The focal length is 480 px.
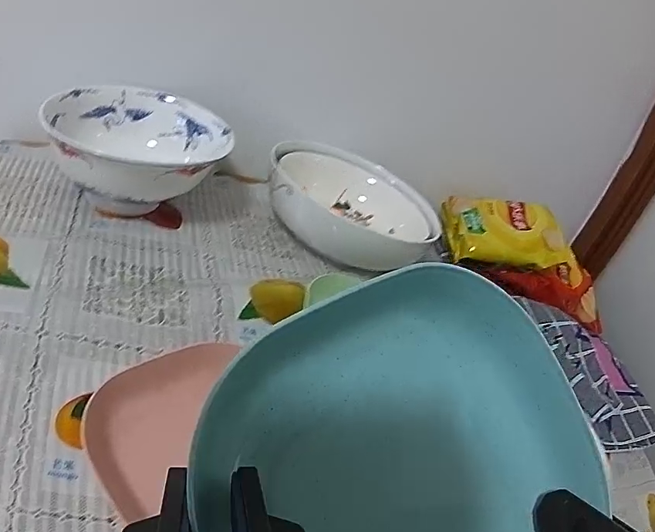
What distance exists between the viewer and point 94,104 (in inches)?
16.63

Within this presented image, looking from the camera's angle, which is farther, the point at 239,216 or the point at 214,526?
the point at 239,216

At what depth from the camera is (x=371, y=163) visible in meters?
0.580

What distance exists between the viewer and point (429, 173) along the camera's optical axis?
64.7 cm

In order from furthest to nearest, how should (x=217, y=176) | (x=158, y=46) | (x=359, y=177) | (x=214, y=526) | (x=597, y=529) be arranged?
(x=359, y=177)
(x=217, y=176)
(x=158, y=46)
(x=597, y=529)
(x=214, y=526)

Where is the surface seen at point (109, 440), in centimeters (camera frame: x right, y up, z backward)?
(-11.6, -9.3, -22.3)

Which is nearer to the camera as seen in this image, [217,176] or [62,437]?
[62,437]

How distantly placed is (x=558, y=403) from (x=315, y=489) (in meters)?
0.098

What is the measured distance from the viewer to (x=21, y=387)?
229mm

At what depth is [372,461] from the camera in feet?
0.463

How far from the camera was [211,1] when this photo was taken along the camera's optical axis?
0.434 meters

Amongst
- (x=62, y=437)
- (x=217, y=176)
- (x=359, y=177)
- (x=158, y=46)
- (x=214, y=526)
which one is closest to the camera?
(x=214, y=526)

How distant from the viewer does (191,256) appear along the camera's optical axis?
0.392 meters

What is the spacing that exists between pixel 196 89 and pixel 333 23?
0.171m

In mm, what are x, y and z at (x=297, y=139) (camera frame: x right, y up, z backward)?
(-30, 153, -561)

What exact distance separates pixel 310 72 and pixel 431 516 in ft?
1.591

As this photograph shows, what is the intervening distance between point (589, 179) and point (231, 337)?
69.7cm

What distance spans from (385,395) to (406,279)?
0.127 feet

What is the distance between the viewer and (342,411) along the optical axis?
14.3cm

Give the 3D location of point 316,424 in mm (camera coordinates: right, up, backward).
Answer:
(-2, -47, -137)

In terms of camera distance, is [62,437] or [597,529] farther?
[62,437]

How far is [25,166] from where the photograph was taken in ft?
1.323

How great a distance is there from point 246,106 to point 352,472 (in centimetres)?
46.4
